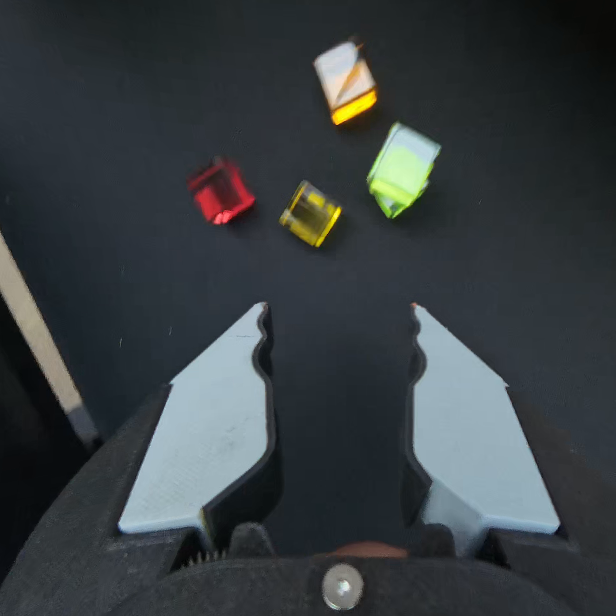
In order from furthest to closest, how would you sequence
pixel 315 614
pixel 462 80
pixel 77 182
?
pixel 77 182 → pixel 462 80 → pixel 315 614

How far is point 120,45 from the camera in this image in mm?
227

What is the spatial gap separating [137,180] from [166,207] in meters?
0.023

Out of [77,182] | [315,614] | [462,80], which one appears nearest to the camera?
[315,614]

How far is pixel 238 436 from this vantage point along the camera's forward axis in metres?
0.077

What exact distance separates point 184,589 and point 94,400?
10.94 inches

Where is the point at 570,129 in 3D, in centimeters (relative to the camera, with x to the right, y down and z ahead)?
(14.8, -9.9, 19.7)

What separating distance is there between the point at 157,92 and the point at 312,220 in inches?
4.60

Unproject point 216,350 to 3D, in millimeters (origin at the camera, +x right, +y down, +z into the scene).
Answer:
(-26, 13, 107)

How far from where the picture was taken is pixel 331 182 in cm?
22.1

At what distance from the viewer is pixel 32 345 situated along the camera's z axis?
0.292 meters

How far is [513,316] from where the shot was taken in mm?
210

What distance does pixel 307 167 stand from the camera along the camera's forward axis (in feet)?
0.729

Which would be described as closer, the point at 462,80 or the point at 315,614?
the point at 315,614

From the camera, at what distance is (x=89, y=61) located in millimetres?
231

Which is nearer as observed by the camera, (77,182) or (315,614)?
(315,614)

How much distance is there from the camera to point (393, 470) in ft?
0.761

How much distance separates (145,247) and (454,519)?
24.4 cm

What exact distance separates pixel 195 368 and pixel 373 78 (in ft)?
0.631

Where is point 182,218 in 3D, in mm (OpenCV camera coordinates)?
(-78, -55, 242)

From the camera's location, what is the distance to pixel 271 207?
230 millimetres
